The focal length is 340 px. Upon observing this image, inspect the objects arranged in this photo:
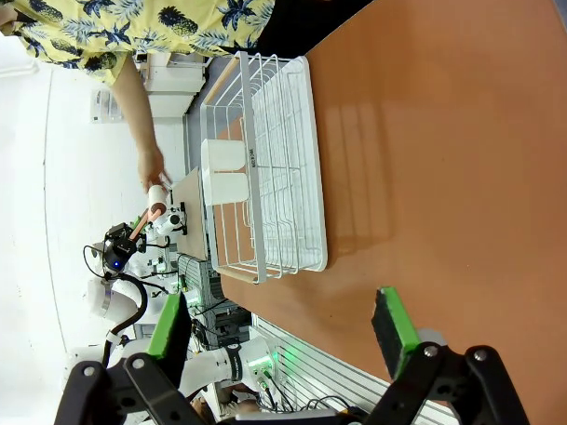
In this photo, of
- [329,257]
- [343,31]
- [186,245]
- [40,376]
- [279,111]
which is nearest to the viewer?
[343,31]

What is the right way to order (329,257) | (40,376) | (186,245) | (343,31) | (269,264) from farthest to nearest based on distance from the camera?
(40,376) → (186,245) → (269,264) → (329,257) → (343,31)

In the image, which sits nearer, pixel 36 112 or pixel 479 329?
pixel 479 329

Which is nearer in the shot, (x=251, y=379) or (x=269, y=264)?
(x=269, y=264)

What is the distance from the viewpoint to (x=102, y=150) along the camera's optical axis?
3.79 metres

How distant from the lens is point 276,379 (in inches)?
40.11

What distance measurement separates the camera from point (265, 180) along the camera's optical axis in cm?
83.8

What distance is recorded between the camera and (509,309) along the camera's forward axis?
298mm

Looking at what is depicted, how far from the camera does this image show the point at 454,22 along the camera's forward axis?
1.083 ft

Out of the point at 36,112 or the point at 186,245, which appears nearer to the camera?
the point at 186,245

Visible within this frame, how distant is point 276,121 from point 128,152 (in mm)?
3783

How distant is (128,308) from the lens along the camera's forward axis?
38.03 inches

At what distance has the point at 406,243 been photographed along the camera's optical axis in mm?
443

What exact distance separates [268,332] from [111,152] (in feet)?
12.05

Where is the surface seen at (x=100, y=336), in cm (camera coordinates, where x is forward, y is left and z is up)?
(357.5, 229.1, -153.1)

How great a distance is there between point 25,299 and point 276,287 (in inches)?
156.82

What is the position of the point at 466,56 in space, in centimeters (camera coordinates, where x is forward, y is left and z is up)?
(32.6, -21.5, 18.5)

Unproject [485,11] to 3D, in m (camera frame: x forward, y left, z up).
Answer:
(0.288, -0.231, 0.233)

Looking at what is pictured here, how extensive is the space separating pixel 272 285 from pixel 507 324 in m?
0.64

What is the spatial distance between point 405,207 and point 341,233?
161 millimetres

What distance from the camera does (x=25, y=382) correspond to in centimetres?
297.4

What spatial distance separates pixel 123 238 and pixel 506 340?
3.205 feet

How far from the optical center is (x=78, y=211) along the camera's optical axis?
11.801 feet
